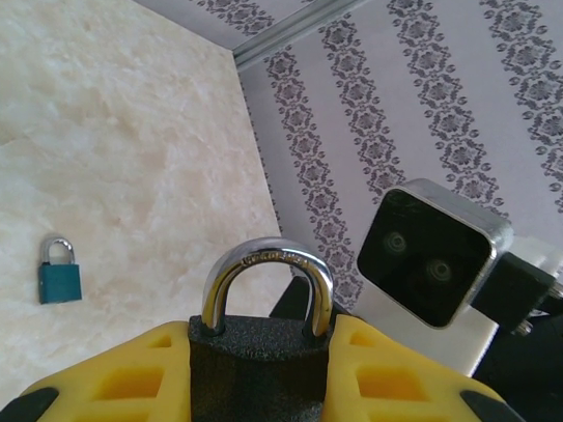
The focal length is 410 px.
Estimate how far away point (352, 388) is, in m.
0.065
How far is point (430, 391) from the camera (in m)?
0.065
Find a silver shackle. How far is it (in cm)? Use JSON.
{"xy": [268, 250], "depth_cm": 7.5}
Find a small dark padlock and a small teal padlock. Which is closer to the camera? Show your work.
Small dark padlock: at (258, 369), depth ≈ 7.7 cm
Small teal padlock: at (58, 279), depth ≈ 37.5 cm
Compare the depths: 7.7 < 37.5
Answer: small dark padlock
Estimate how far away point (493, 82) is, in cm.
66.0
